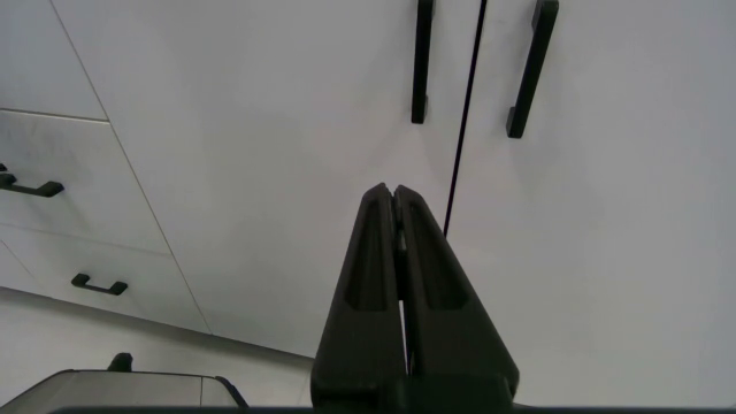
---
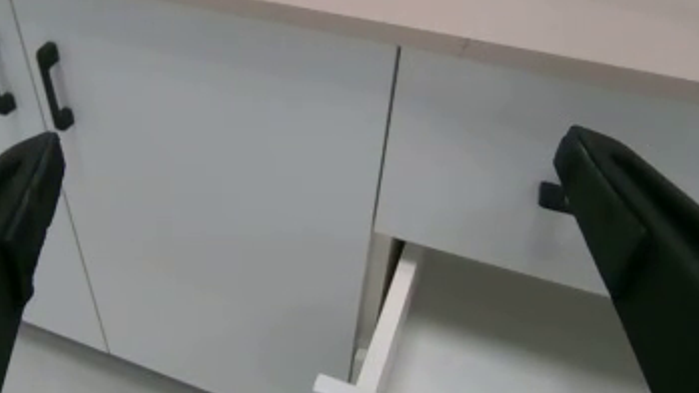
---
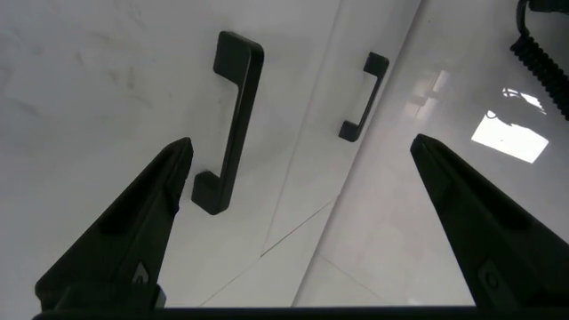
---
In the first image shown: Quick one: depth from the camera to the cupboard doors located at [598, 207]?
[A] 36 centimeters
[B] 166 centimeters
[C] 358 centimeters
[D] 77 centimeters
A

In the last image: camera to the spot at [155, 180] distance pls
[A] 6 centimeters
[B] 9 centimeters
B

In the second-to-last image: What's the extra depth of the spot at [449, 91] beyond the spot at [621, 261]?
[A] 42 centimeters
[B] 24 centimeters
A

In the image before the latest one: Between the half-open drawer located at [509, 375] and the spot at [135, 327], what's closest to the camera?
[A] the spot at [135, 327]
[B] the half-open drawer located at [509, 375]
B

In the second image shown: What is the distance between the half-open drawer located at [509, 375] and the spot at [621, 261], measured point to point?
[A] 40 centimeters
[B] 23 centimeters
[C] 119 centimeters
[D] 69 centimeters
D

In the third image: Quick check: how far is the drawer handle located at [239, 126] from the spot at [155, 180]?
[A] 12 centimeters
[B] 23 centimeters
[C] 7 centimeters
C

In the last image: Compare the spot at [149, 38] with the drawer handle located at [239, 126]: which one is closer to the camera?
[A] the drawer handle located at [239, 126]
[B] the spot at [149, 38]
B

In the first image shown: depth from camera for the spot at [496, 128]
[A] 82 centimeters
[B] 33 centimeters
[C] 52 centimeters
B

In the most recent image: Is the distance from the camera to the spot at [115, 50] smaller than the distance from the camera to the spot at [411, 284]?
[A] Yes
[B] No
A

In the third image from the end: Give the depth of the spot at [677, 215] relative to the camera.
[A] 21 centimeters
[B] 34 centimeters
B

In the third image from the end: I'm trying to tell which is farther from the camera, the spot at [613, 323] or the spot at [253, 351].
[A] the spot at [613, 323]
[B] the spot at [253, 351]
B

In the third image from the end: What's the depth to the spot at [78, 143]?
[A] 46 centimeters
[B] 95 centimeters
A

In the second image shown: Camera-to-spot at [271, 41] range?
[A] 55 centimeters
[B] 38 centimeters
A

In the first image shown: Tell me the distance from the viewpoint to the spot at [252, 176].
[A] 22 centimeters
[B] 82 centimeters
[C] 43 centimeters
C

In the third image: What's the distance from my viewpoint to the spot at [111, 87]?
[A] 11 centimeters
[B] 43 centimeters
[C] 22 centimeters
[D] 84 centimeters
A

